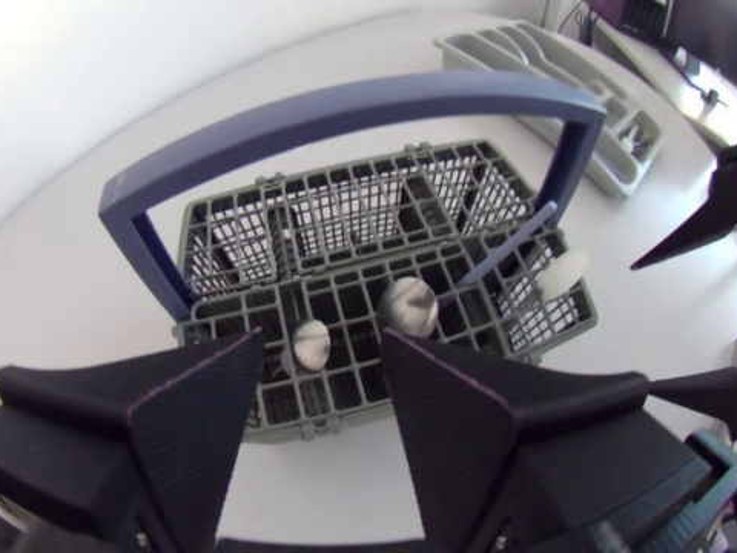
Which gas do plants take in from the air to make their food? Carbon dioxide
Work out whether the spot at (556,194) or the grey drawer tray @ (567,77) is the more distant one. The grey drawer tray @ (567,77)
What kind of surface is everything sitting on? A white tabletop
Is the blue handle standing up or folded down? The blue handle is standing up.
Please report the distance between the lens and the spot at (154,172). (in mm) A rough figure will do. 86 mm
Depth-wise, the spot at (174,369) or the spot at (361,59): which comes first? The spot at (174,369)
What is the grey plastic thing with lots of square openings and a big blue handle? It is a cutlery basket, like the ones used in dishwashers.
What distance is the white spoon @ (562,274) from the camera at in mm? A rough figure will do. 158 mm
